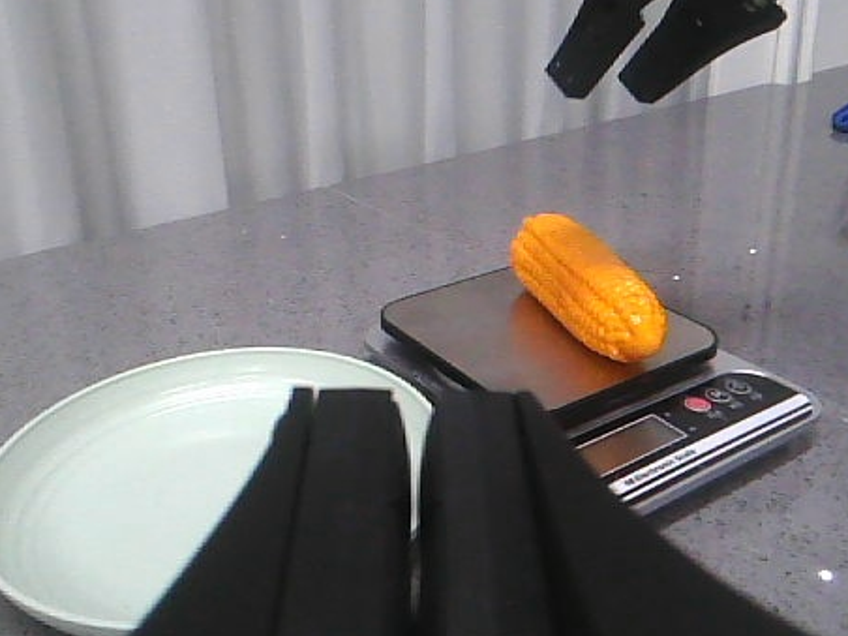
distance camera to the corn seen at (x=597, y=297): 46.4 cm
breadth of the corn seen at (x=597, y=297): 4.6 cm
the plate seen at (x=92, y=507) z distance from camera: 40.9 cm
